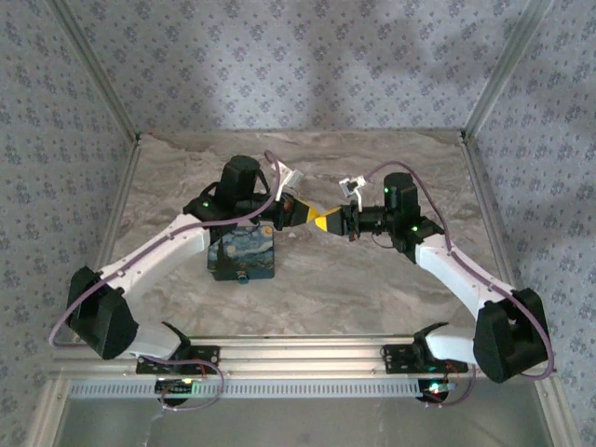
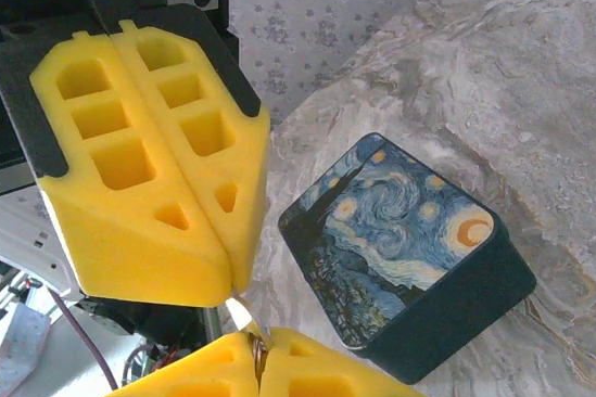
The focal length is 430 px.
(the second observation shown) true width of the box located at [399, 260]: 12.7 centimetres.
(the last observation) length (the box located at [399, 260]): 18.2 centimetres.
